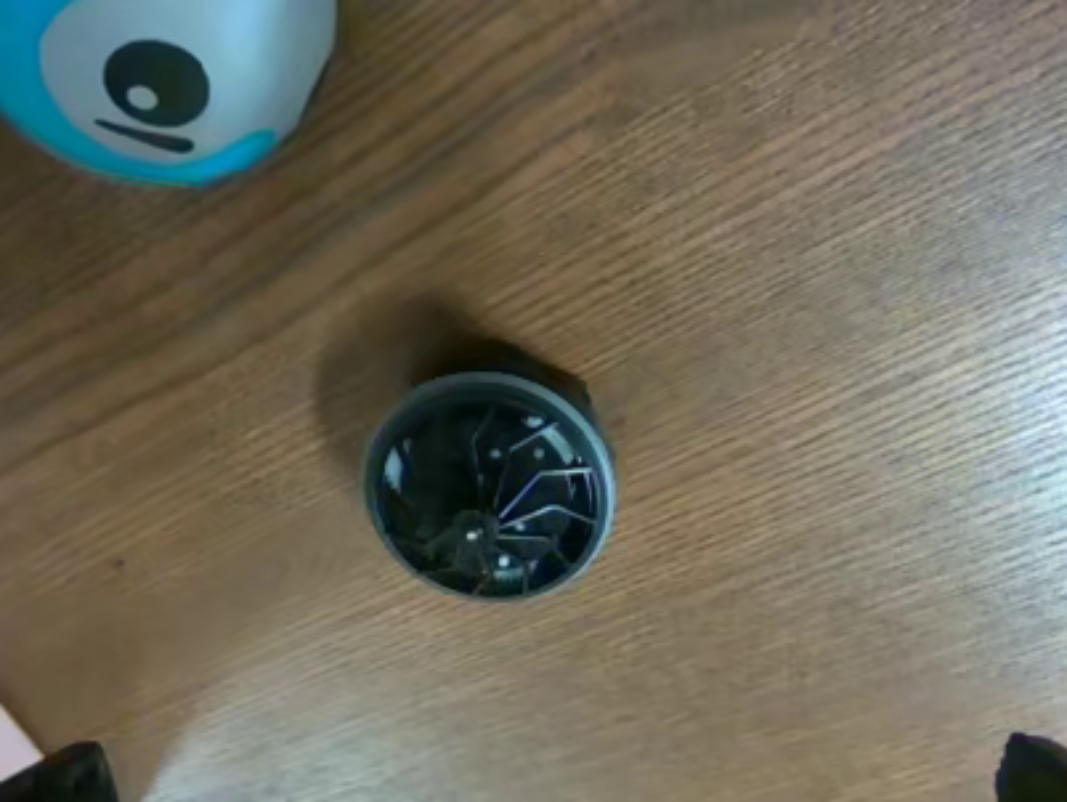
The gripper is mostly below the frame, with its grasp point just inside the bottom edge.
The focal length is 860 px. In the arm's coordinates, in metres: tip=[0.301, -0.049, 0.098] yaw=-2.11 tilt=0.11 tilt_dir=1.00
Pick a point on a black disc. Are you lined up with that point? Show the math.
Black disc: pixel (487, 489)
Spot straight below the gripper: (584, 473)
Gap right in the image ≈ -0.020 m
Gap up in the image ≈ -0.004 m
Image right, in the arm's axes = (cos(yaw), sin(yaw)) = (cos(-2.11), sin(-2.11)) = (-0.513, -0.858)
Image up, in the arm's axes = (-sin(yaw), cos(yaw)) = (0.858, -0.513)
Move = gap right * image right + gap up * image up = -0.020 * (-0.513, -0.858) + (-0.004) * (0.858, -0.513) = (0.007, 0.019) m
Target = tip + move = (0.301, -0.049) + (0.007, 0.019) = (0.308, -0.030) m
Length of the move = sqrt(0.007^2 + 0.019^2) = 0.02025 m
Lined up (within 0.02 m)? 0.02025 >= 0.02, so no
